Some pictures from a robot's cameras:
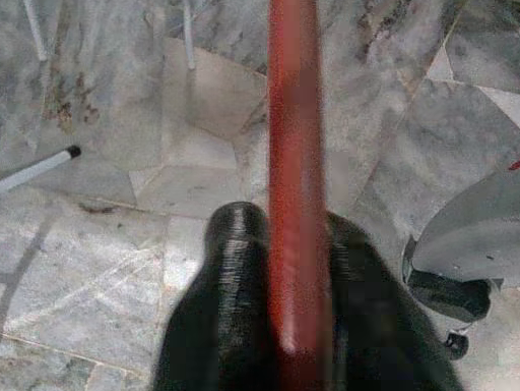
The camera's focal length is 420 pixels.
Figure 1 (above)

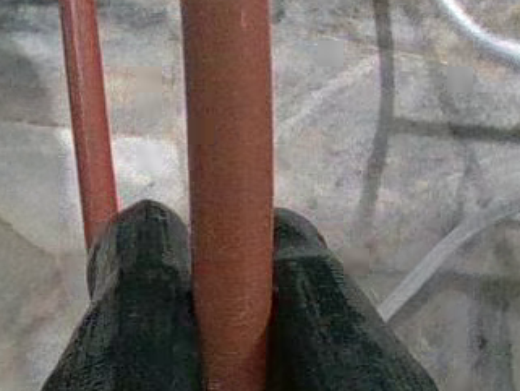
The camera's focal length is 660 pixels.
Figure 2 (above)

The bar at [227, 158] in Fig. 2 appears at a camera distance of 7cm.
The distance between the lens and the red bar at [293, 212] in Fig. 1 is 6cm.
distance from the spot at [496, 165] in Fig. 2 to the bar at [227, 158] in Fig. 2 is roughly 104cm
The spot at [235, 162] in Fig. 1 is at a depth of 93cm.
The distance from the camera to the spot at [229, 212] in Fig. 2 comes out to 7cm.
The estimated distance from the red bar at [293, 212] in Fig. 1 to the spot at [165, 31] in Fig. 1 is 116cm.
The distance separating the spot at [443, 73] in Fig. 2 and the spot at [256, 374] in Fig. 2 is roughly 98cm.
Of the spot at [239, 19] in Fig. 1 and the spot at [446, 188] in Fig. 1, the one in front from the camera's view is the spot at [446, 188] in Fig. 1.
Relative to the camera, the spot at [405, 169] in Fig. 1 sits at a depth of 91cm.
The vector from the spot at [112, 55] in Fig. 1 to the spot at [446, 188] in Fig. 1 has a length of 88cm.
